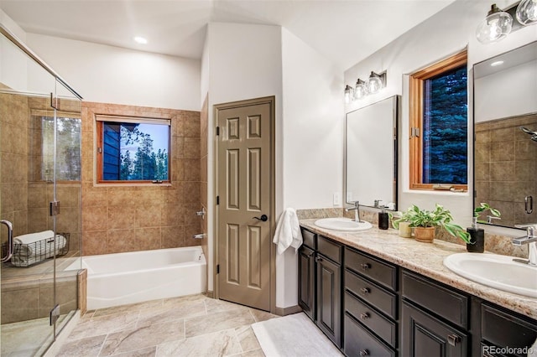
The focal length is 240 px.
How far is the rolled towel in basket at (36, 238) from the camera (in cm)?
209.2
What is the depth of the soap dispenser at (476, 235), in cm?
139.2
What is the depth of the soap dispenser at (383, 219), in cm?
206.8
